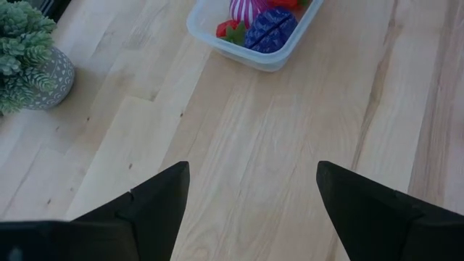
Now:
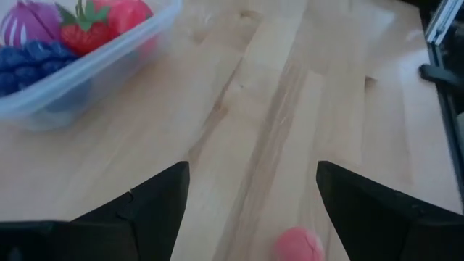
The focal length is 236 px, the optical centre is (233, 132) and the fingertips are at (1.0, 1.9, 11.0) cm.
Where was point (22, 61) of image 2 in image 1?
[271, 26]
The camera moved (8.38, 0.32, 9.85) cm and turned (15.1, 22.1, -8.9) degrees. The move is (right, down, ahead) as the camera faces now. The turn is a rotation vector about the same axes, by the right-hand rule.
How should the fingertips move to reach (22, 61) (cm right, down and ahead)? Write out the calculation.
Same point in image 1: (271, 26)
Lens distortion: small
With the camera's turn undone = (271, 26) rotated by (-15.1, -22.1, 8.9) degrees = (189, 94)
Shift in x = 189 - 22 = 167 px
Pixels from centre = 189 - 233 = -44 px
Depth = (focal length · move right - pixels from centre · move ahead) / shift = (236 · 8.38 - (-44) · 9.85) / 167 = (1977.68 - (-433.4)) / 167 = 2411.08 / 167 = 14.4 cm
Right of the camera ≈ -13.1 cm
Down from the camera ≈ -4.4 cm
From the fingertips = (right, down, depth) - fingertips = (-13.1, -4.4, 14.4) - (1.0, 1.9, 11.0) = (-14.1, -6.3, 3.4) cm
Would closing now pinch that exact spot? no
